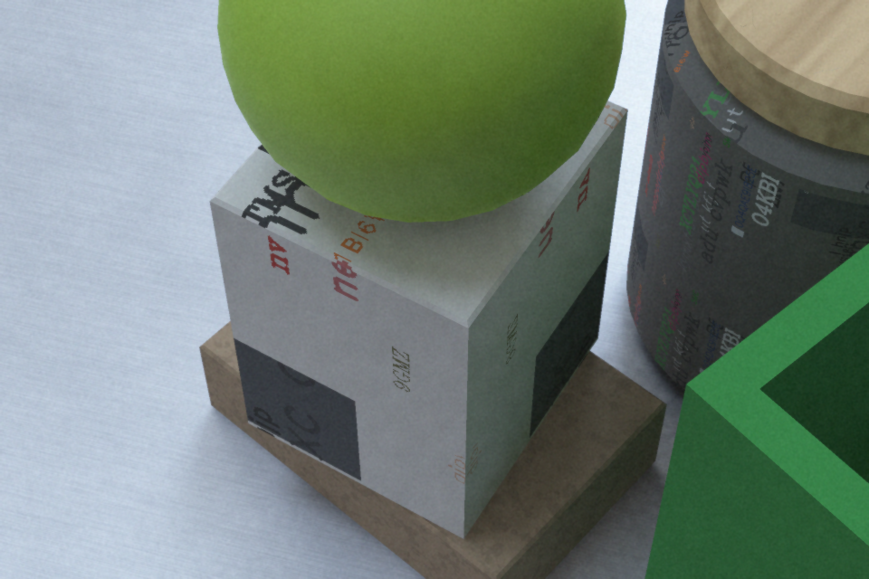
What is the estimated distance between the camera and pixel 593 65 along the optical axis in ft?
0.883

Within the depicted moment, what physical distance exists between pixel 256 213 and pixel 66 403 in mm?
122

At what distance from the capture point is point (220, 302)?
421 millimetres

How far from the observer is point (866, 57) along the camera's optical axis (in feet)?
1.029

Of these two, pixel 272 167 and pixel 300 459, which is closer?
pixel 272 167

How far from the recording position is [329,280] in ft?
0.995

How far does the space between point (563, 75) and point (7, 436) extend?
194 millimetres

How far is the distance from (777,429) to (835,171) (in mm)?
80

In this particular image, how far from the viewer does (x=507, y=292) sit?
301mm

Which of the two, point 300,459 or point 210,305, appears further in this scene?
point 210,305

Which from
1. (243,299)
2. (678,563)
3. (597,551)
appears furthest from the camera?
(597,551)

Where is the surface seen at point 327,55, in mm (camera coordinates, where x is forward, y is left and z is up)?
(258, 17, 36)

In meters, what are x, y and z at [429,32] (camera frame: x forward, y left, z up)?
(0.254, 0.001, 0.039)

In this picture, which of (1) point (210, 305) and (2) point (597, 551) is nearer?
(2) point (597, 551)

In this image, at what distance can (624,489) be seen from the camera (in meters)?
0.385

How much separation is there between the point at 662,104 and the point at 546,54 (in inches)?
3.80

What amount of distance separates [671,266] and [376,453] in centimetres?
8.1

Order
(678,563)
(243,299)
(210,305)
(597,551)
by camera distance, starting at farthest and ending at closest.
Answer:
(210,305) > (597,551) > (243,299) > (678,563)

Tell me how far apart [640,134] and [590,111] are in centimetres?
18.2

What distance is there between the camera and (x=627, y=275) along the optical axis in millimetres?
414

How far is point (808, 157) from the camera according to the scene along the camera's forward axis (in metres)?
0.321

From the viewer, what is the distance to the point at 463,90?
257 mm

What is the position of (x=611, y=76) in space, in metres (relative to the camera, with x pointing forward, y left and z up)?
(0.279, -0.030, 0.036)
